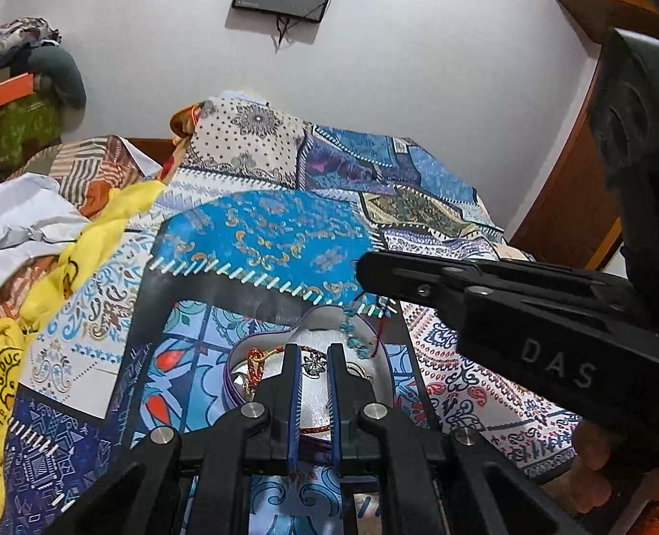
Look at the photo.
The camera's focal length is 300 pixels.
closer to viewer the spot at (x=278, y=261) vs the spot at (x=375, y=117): The spot at (x=278, y=261).
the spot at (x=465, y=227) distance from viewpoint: 46.0 cm.
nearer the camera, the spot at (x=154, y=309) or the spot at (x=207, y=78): The spot at (x=154, y=309).
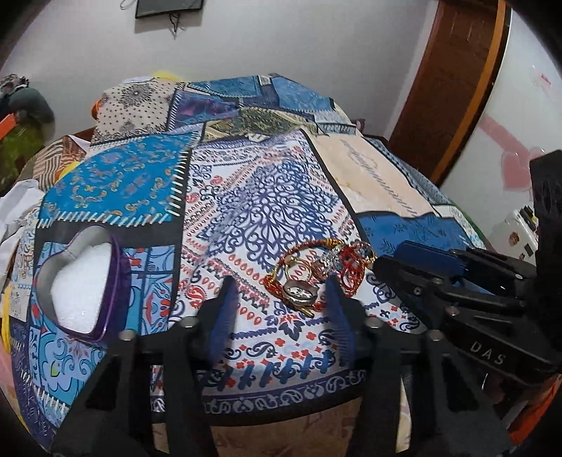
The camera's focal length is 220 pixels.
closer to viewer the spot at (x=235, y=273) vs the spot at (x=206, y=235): The spot at (x=235, y=273).
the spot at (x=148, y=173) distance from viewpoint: 22.9 cm.
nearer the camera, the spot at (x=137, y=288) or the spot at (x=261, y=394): The spot at (x=261, y=394).
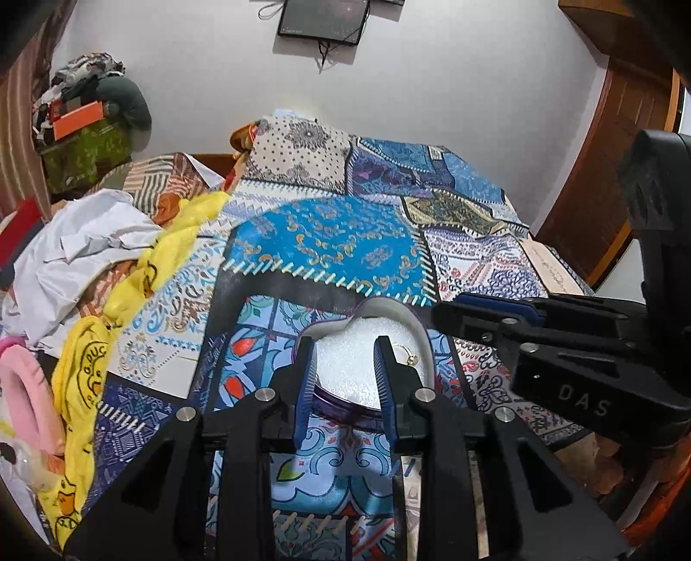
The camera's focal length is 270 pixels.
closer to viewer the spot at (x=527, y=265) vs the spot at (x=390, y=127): The spot at (x=527, y=265).
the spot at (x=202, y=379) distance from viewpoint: 17.2 cm.
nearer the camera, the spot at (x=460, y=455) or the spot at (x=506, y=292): The spot at (x=460, y=455).
